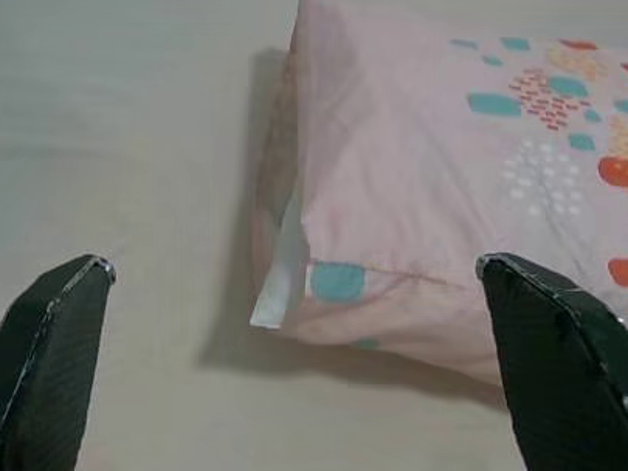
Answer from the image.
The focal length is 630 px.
Input: Tell me the distance from the camera to the spot at column 619, row 304. I need it in meters.
Output: 0.384
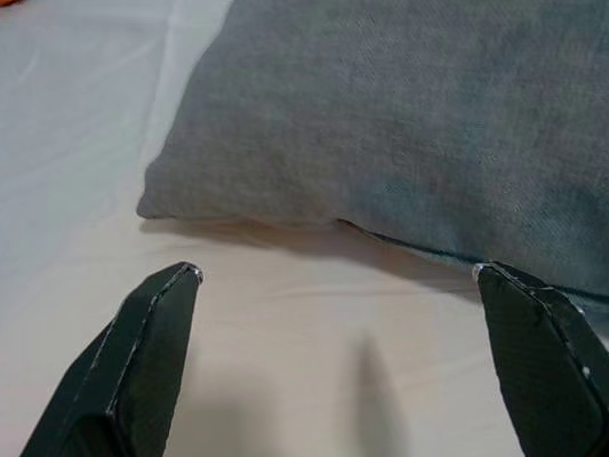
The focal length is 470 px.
Input: Tell me the distance from the camera to the spot at column 559, row 9. I need it in meters.
Output: 0.132
